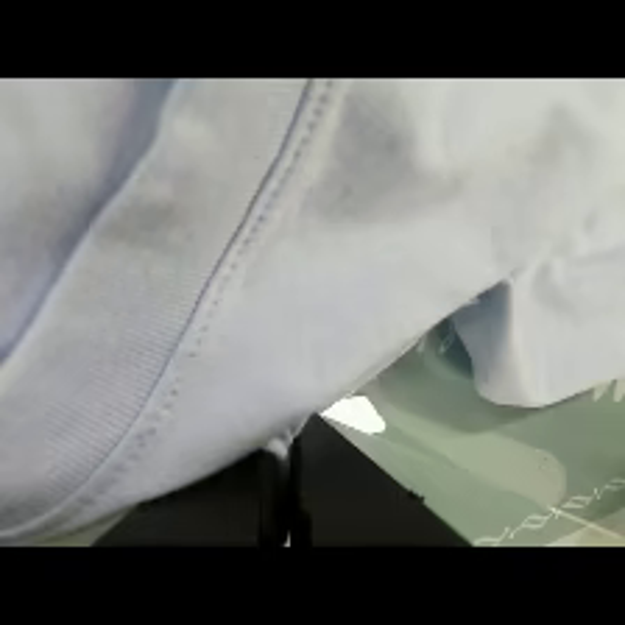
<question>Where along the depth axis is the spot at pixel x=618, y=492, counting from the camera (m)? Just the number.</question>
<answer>0.352</answer>
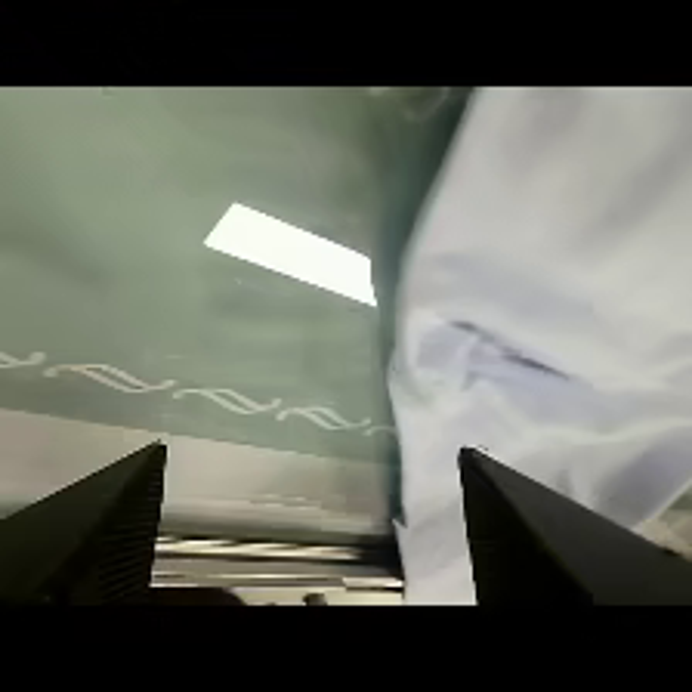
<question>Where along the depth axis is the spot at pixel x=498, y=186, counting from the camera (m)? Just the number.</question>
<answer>0.186</answer>
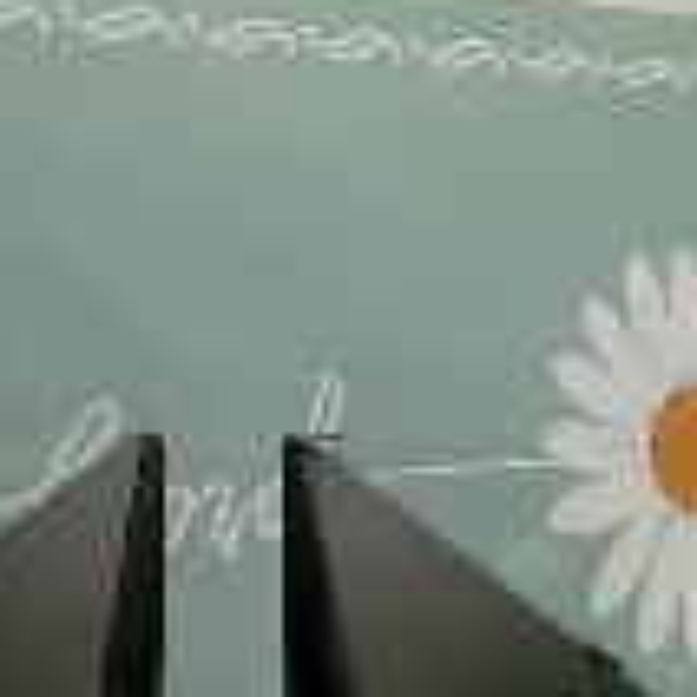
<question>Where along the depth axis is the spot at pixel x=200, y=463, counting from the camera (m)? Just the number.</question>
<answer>0.394</answer>
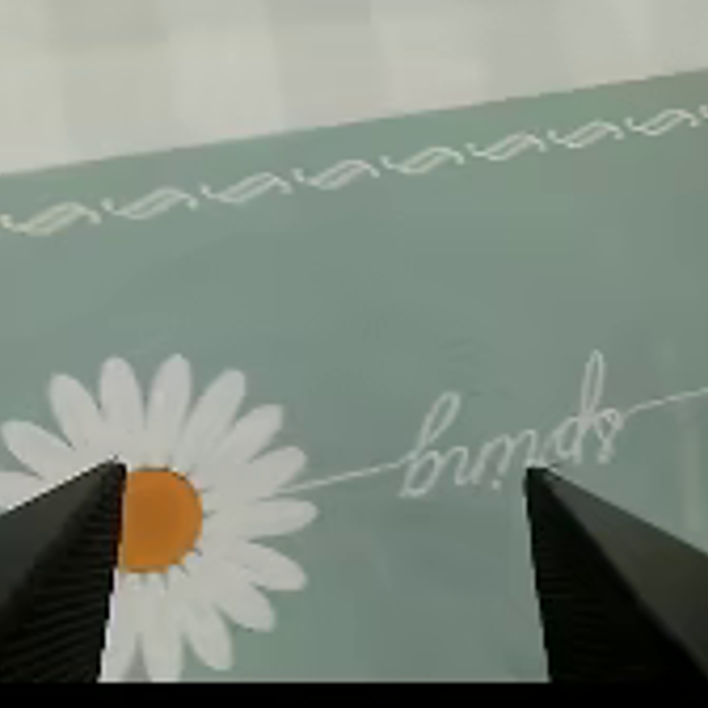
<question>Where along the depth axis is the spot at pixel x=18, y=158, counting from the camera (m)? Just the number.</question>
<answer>0.348</answer>
